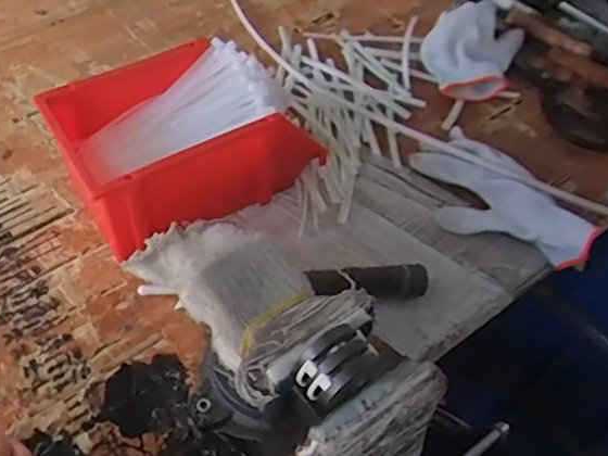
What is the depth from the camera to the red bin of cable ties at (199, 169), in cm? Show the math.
Opposite edges: (99, 230), (317, 141)
True size parallel to the image plane ≈ 23.8 cm
Size in the image = √((317 − 99)² + (230 − 141)²) = 235 px
Focal length ≈ 610 px
Depth = focal length × true size / size in the image = 610 × 23.8 / 235 = 61.8 cm
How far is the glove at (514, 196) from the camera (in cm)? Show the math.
Opposite edges: (411, 154), (587, 256)
True size parallel to the image plane ≈ 21.2 cm
Size in the image = √((587 − 411)² + (256 − 154)²) = 203 px
Depth = focal length × true size / size in the image = 610 × 21.2 / 203 = 63.7 cm
